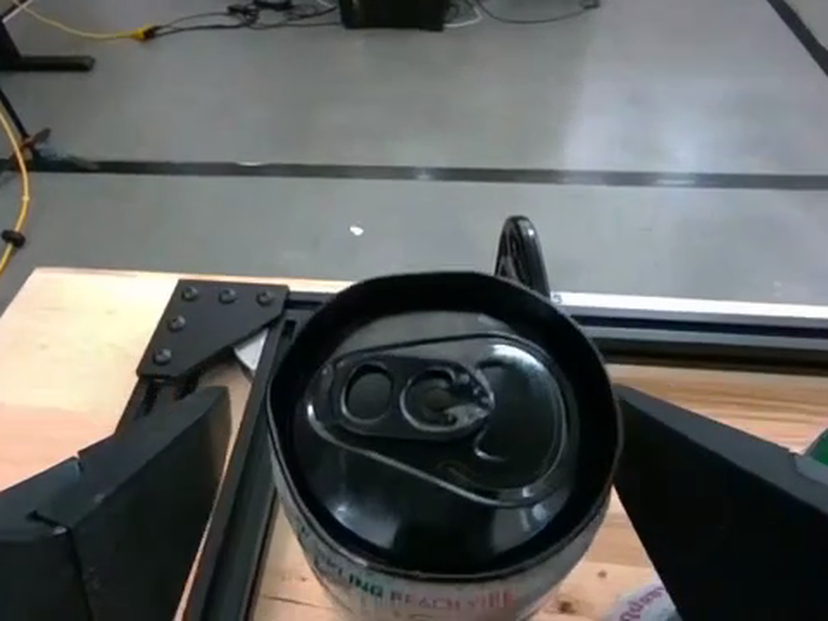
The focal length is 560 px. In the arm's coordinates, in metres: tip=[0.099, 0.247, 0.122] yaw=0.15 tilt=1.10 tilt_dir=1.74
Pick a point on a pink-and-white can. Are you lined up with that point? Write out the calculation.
Pink-and-white can: pixel (442, 439)
Going straight down, the gripper lands at: (419, 412)
Gap right in the picture ≈ 0.001 m
Gap up in the picture ≈ -0.018 m
Picture right, in the arm's axes = (cos(yaw), sin(yaw)) = (cos(0.15), sin(0.15)) = (0.989, 0.149)
Picture up, in the arm's axes = (-sin(yaw), cos(yaw)) = (-0.149, 0.989)
Move = gap right · picture right + gap up · picture up = 0.001 · (0.989, 0.149) + (-0.018) · (-0.149, 0.989) = (0.004, -0.018) m
New position = tip + move = (0.099, 0.247) + (0.004, -0.018) = (0.103, 0.229) m
Length of the move = √(0.004² + (-0.018)²) = 0.018 m
Lined up (within 0.02 m)? 0.018 < 0.02, so yes
